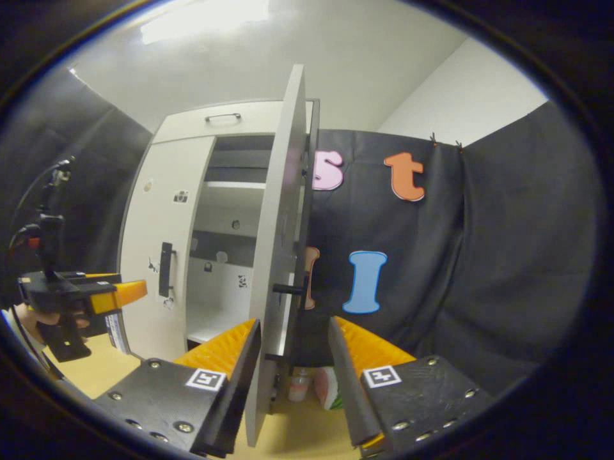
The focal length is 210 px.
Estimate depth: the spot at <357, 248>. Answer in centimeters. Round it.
79

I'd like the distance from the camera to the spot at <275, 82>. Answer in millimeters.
1346

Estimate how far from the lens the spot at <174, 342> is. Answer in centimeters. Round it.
35

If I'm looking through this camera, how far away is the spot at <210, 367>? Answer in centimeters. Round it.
7

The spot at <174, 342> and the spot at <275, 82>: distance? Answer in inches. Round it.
81

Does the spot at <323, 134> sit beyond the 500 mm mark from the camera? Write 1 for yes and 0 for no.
1

